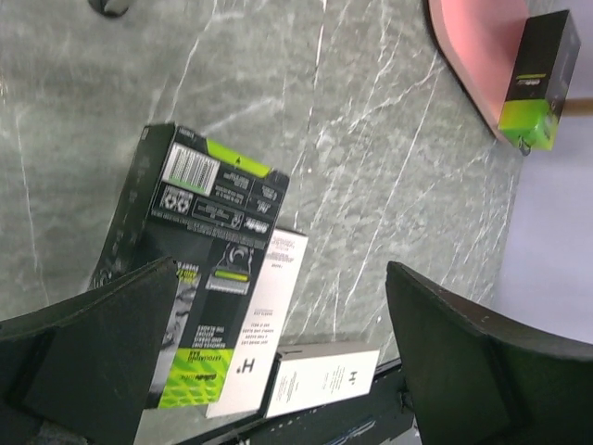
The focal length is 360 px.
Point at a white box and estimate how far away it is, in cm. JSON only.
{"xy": [318, 375], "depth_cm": 37.5}
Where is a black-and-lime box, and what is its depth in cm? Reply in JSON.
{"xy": [198, 204], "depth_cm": 23.1}
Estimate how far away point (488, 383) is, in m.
0.070
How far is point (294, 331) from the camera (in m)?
0.390
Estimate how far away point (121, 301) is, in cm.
10.2
